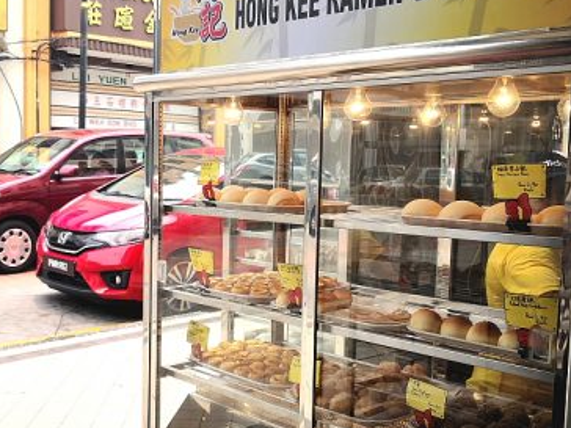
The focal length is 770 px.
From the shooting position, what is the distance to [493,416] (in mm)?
2685

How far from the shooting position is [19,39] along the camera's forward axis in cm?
1860

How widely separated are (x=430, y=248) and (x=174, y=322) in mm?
1129

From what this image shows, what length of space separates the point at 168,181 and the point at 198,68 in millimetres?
529

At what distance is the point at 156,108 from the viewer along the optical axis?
10.0 feet

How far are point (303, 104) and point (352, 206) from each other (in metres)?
0.71

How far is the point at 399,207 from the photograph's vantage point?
3132mm

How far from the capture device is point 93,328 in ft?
23.8

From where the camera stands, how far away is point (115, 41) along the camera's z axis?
19.9 m

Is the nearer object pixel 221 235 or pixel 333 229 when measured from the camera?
pixel 333 229

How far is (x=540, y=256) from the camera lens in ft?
8.81

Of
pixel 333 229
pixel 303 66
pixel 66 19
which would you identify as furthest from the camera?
pixel 66 19

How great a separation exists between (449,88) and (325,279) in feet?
2.77

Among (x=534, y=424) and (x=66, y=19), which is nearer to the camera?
(x=534, y=424)

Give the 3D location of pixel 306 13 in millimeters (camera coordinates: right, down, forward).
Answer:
(69, -673, 2599)

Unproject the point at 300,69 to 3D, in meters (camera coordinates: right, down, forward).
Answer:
(0.05, -0.47, 2.51)

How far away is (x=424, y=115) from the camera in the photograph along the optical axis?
124 inches

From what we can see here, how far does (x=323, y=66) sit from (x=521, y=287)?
1.01 metres

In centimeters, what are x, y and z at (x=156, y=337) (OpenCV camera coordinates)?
(-54, 52, 316)

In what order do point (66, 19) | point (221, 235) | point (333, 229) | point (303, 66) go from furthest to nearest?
point (66, 19)
point (221, 235)
point (333, 229)
point (303, 66)

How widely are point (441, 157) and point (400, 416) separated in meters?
1.04

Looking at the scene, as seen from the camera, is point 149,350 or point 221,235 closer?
point 149,350

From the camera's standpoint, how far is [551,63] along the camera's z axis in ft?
6.65
